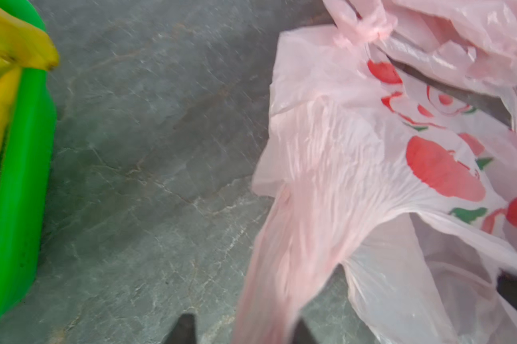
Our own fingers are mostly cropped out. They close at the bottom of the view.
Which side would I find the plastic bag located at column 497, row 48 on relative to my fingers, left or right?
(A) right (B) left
A
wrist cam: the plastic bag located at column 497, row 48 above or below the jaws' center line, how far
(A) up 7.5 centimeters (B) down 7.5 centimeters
A
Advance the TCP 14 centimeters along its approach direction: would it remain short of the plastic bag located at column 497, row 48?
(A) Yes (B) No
A
